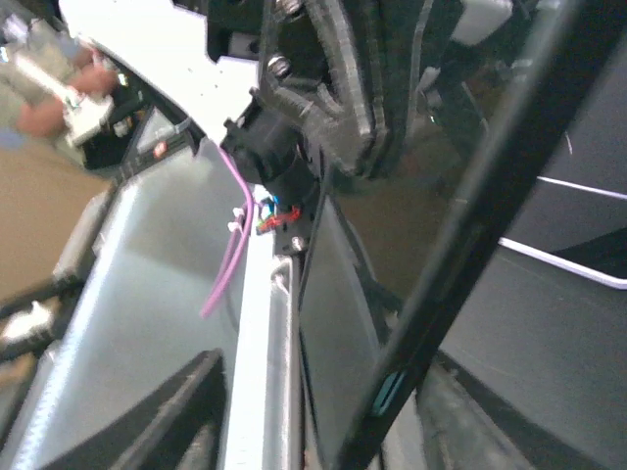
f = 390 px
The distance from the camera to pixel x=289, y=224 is 505 millimetres.
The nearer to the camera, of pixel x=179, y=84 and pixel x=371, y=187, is pixel x=371, y=187.
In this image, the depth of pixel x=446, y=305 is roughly 71 millimetres.
